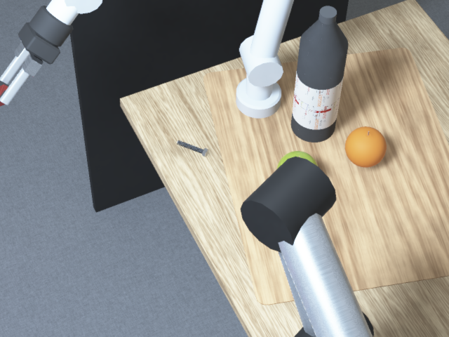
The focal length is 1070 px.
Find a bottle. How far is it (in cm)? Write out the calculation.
Pixel: (319, 78)
Edge pixels: (296, 71), (343, 77)
Size in the image = √((343 - 296)² + (77 - 71)²) = 47 px
Actual size ≈ 8.6 cm
Distance = focal length · actual size / size in the image = 1070 · 8.6 / 47 = 195.8 cm
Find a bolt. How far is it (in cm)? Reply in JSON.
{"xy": [193, 148], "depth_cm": 206.3}
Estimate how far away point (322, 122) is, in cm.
204.2
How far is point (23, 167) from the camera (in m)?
2.949
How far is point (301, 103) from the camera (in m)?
2.018
